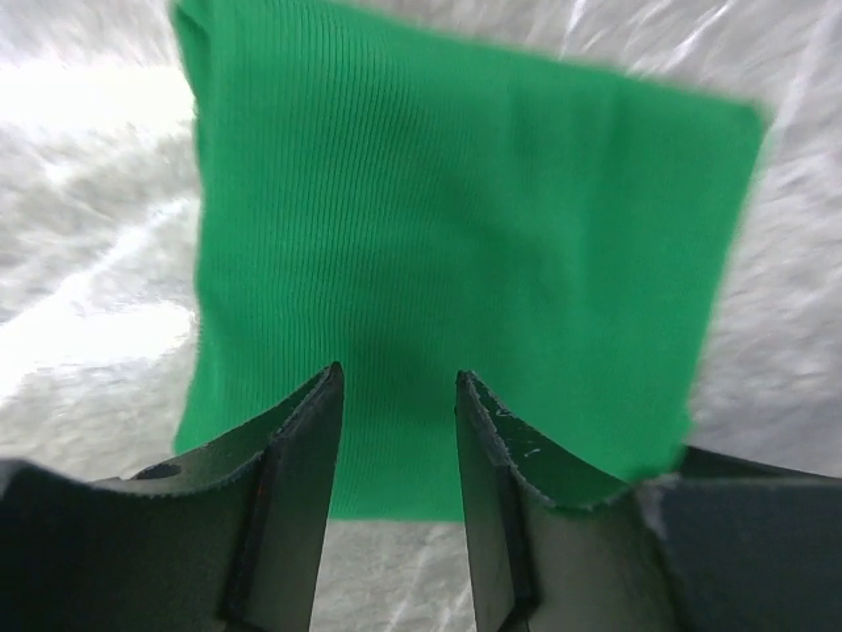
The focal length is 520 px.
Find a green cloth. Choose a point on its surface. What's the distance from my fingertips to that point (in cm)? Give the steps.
Where the fingertips would meet: at (398, 380), depth ≈ 14.9 cm
Green cloth: at (434, 204), depth ≈ 17.4 cm
Ahead = object depth - fingertip depth = 17.4 - 14.9 = 2.5 cm
Right of the fingertips ≈ 1.1 cm
Down from the fingertips ≈ -5.6 cm
Distance = √(ahead² + right² + down²) = √(2.5² + 1.1² + (-5.6)²) = 6.2 cm
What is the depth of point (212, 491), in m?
0.060
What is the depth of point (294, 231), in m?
0.166
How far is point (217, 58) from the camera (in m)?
0.149
